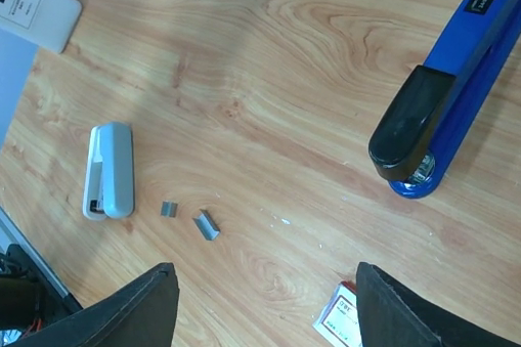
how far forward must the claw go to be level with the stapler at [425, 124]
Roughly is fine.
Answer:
Something like 12 centimeters.
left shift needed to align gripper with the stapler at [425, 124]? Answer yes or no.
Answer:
no
